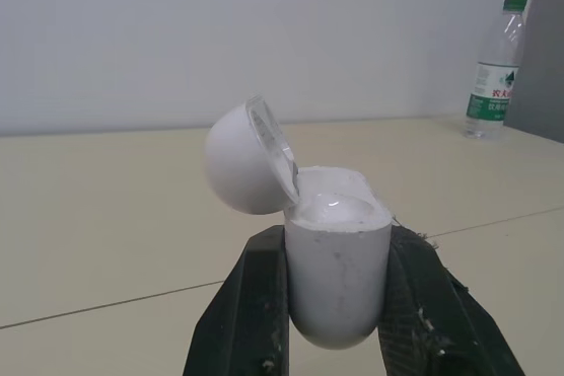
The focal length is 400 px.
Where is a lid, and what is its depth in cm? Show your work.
Position in the image: (251, 168)
Edges: (225, 116), (273, 212)
Span in the image = √((273 - 225)² + (212 - 116)²) = 107 px
Physical span ≈ 2.0 cm
Depth = focal length · physical span / span in the image = 400 · 2.0 / 107 = 7.5 cm
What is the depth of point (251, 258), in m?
0.077
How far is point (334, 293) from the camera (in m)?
0.074
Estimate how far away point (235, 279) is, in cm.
7.3
